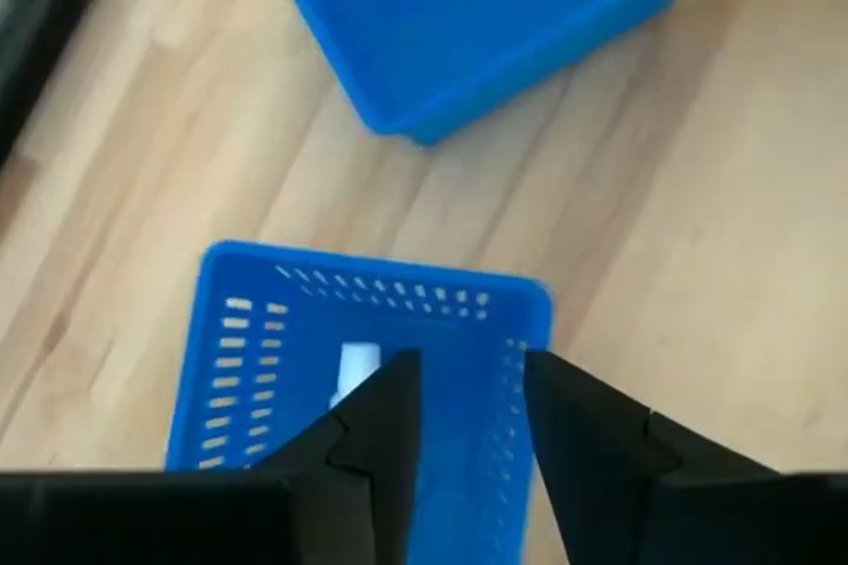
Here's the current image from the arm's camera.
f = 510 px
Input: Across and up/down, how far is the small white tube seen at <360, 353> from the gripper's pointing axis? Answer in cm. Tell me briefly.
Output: Go 3.7 cm to the left and 3.5 cm down.
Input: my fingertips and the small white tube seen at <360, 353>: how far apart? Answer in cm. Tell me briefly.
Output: About 9.2 cm from the small white tube seen at <360, 353>.
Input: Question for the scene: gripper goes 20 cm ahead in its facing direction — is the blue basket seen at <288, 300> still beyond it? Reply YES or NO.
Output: NO
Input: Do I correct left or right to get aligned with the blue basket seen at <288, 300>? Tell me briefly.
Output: Hmm, left.
